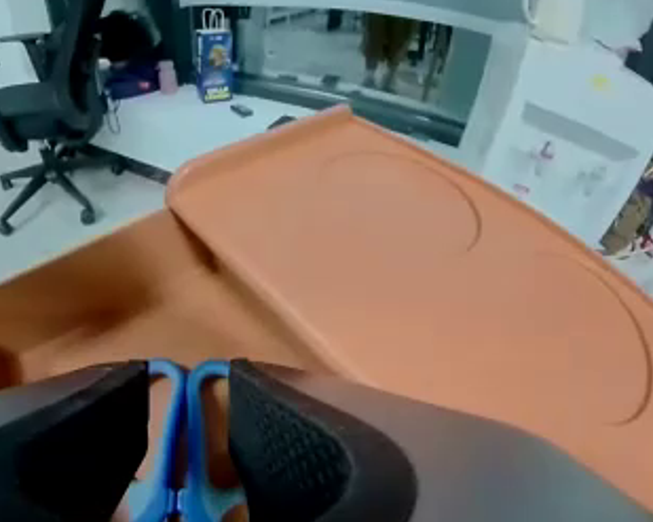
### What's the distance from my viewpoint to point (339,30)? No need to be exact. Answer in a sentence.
The estimated depth of point (339,30) from the camera is 109 centimeters.

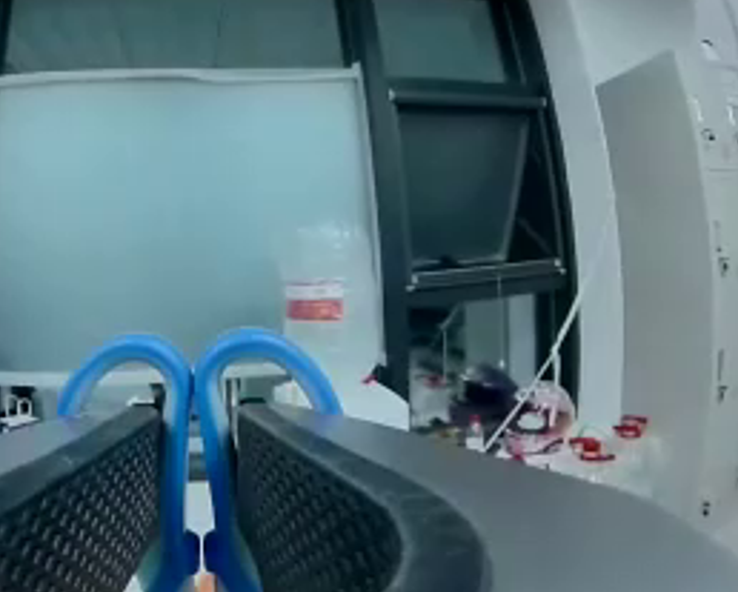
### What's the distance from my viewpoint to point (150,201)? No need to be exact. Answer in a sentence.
The estimated depth of point (150,201) from the camera is 142 centimeters.

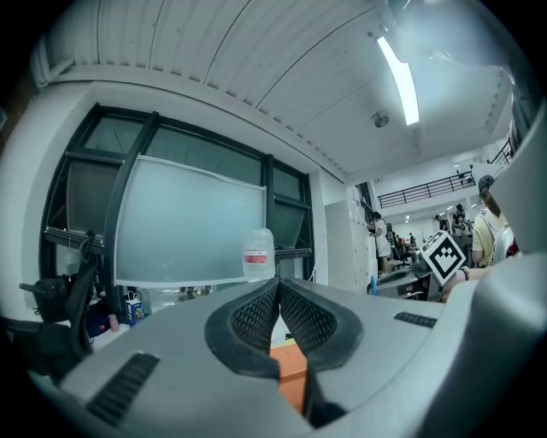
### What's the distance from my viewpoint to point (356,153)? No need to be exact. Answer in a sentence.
The estimated depth of point (356,153) from the camera is 210 centimeters.

